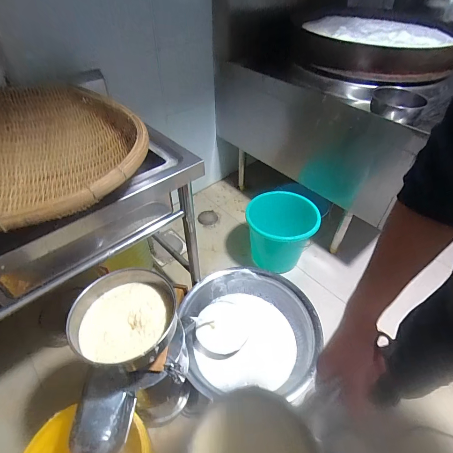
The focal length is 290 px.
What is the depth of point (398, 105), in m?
1.04
